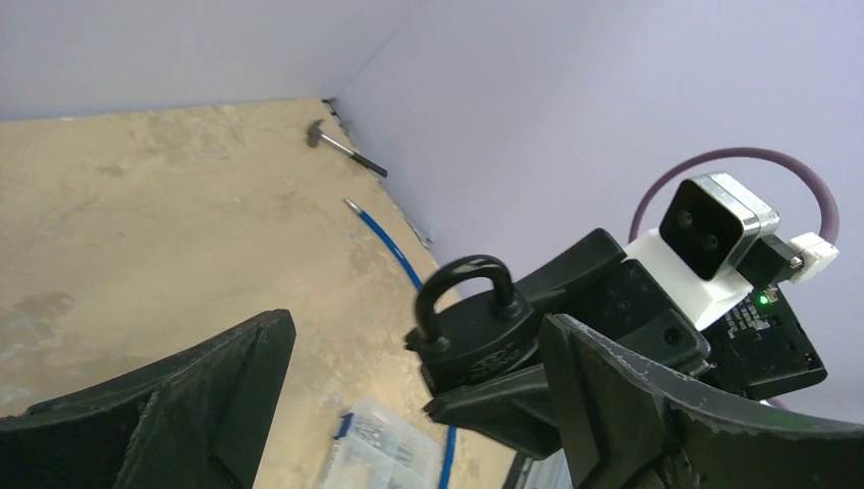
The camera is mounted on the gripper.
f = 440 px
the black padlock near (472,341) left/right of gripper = Right
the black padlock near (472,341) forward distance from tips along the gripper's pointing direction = 1.2 centimetres
